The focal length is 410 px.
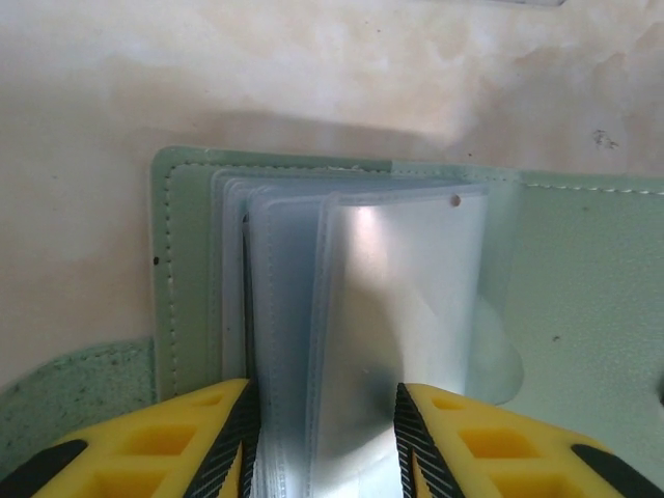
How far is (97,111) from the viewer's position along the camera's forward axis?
7.6 centimetres

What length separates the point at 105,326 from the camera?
3.31 inches

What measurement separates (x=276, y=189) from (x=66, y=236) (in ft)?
0.135

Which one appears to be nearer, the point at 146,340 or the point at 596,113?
the point at 146,340

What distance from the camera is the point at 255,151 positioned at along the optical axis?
0.091 m

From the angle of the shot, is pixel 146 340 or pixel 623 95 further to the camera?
pixel 623 95

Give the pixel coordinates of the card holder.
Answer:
(591, 292)

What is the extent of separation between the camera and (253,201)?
79mm

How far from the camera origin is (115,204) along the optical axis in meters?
0.081

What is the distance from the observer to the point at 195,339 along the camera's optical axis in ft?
0.300

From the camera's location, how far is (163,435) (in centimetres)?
7.2

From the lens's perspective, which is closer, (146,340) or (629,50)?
(146,340)

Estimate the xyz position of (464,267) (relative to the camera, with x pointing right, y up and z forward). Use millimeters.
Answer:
(33, -3, 97)

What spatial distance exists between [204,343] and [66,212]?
39 mm

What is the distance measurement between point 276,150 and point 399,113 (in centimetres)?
3.6

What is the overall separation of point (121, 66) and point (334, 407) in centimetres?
7.9

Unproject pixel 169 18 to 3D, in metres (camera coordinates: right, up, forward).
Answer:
(-0.030, 0.046, 0.078)

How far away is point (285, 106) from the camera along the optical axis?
0.092 metres
